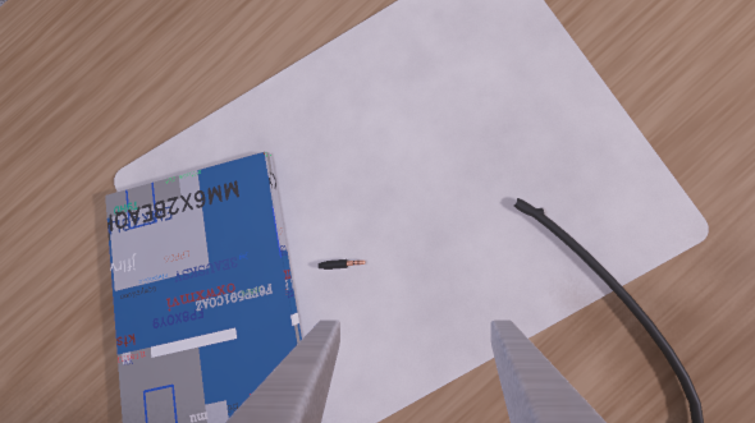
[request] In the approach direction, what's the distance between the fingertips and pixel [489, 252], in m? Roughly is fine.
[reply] ~0.20 metres
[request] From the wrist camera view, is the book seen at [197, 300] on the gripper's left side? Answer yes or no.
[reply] yes
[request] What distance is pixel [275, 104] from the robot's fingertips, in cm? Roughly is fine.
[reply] ~30 centimetres
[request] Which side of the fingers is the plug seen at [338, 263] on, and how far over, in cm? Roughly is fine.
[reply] left by 6 centimetres
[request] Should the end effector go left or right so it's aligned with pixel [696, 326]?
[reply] right
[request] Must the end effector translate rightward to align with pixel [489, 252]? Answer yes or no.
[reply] yes
